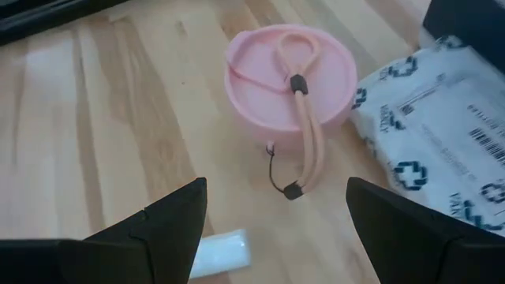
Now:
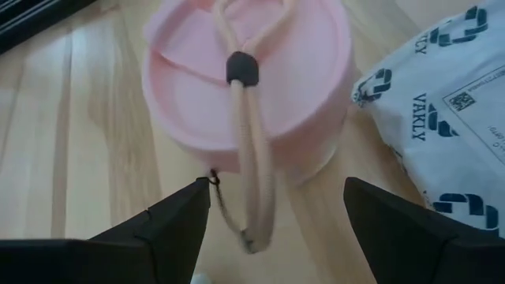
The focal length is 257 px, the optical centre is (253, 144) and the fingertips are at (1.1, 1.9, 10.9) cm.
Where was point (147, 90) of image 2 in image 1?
[231, 94]
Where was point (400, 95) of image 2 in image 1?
[371, 105]
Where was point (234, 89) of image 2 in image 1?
[299, 96]
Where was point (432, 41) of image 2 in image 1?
[389, 73]
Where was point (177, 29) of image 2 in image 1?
[245, 55]
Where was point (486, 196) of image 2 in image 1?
[422, 162]
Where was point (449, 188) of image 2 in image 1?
[402, 159]
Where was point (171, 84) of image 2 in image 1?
[243, 90]
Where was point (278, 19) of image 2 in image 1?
[312, 55]
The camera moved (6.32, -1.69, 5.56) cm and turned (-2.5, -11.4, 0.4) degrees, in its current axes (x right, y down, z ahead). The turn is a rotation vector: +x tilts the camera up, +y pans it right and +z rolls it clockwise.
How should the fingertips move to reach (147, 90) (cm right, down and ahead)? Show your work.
In image 1: (231, 94)
Lens distortion: small
Without the rotation = (231, 94) rotated by (2.5, 11.4, -0.4) degrees = (282, 82)
Parallax in x = 282 − 147 = 135 px
Pixels from centre = 282 − 253 = 29 px
Depth = (focal length × move right − pixels from centre × move ahead) ÷ parallax = (257 × 6.32 − 29 × 5.56) ÷ 135 = (1624.24 − 161.24) ÷ 135 = 1463 ÷ 135 = 10.8 cm
Right of the camera = (x − centre x) × depth ÷ focal length = (147 − 253) × 10.8 ÷ 257 = -4.5 cm
Down from the camera = (y − centre y) × depth ÷ focal length = (90 − 144) × 10.8 ÷ 257 = -2.3 cm
Offset = (right, down, depth) − fingertips = (-4.5, -2.3, 10.8) − (1.1, 1.9, 10.9) = (-5.6, -4.2, -0.1) cm
Would the fingertips close on that exact spot? no
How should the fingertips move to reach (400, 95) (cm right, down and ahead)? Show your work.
In image 1: (371, 105)
Lens distortion: small
Without the rotation = (371, 105) rotated by (2.5, 11.4, -0.4) degrees = (441, 87)
Parallax in x = 441 − 400 = 41 px
Pixels from centre = 441 − 253 = 188 px
Depth = (focal length × move right − pixels from centre × move ahead) ÷ parallax = (257 × 6.32 − 188 × 5.56) ÷ 41 = (1624.24 − 1045.28) ÷ 41 = 578.96 ÷ 41 = 14.1 cm
Right of the camera = (x − centre x) × depth ÷ focal length = (400 − 253) × 14.1 ÷ 257 = 8.1 cm
Down from the camera = (y − centre y) × depth ÷ focal length = (95 − 144) × 14.1 ÷ 257 = -2.7 cm
Offset = (right, down, depth) − fingertips = (8.1, -2.7, 14.1) − (1.1, 1.9, 10.9) = (7.0, -4.6, 3.2) cm
Would the fingertips close on that exact spot? no
